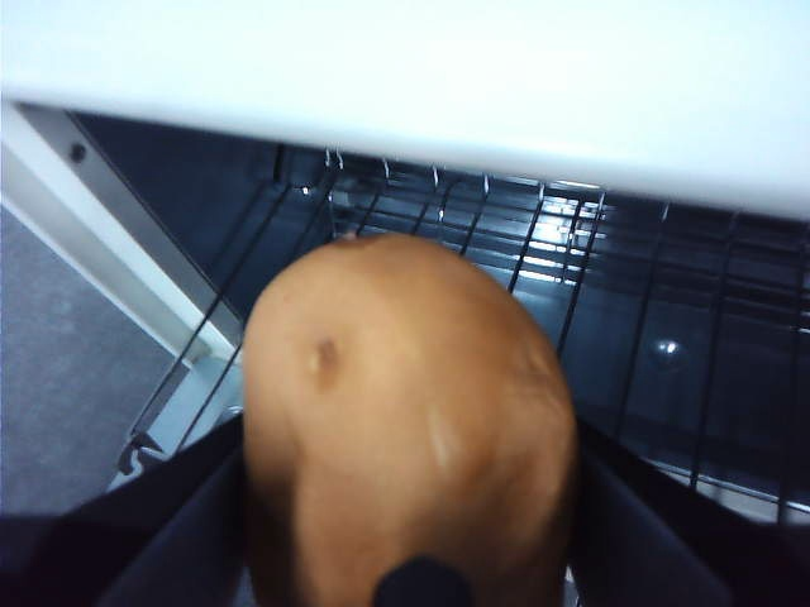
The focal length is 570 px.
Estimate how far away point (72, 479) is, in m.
0.288
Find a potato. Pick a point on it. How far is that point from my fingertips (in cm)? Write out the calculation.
Where the fingertips would meet: at (414, 412), depth: about 13.4 cm
Potato: at (405, 429), depth: about 7.5 cm
Forward = object depth - fingertip depth = 7.5 - 13.4 = -5.9 cm
Right of the fingertips: about -0.1 cm
Down from the fingertips: about -0.9 cm
Distance = sqrt(forward^2 + right^2 + down^2) = sqrt((-5.9)^2 + (-0.1)^2 + (-0.9)^2) = 6.0 cm
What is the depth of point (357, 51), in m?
0.097
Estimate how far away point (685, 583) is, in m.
0.078
